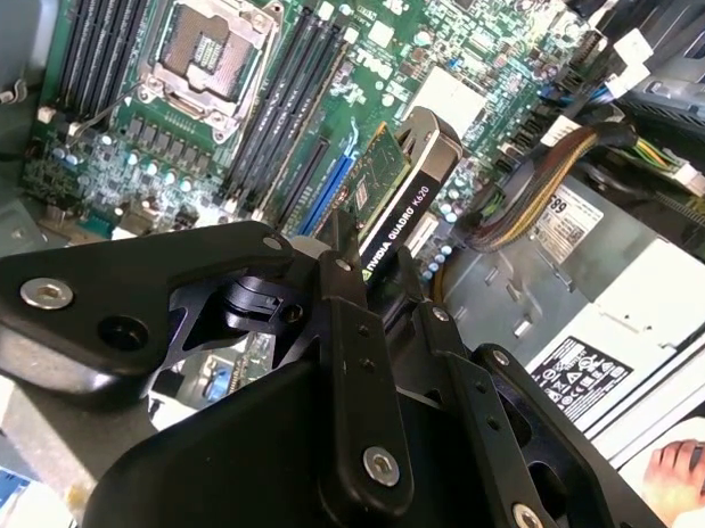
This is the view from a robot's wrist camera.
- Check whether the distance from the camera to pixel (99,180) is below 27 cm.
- no
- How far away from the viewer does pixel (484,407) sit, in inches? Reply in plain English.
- Measured from the camera, pixel (484,407) is 3.4 in away.
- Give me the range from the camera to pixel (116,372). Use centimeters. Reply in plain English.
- The depth of pixel (116,372) is 6.1 cm.
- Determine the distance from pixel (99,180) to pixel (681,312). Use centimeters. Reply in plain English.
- The vector from pixel (99,180) to pixel (681,312) has a length of 39.0 cm.
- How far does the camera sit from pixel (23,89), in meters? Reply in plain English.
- Looking through the camera, pixel (23,89) is about 0.291 m away.
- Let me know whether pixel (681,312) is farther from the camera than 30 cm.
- no
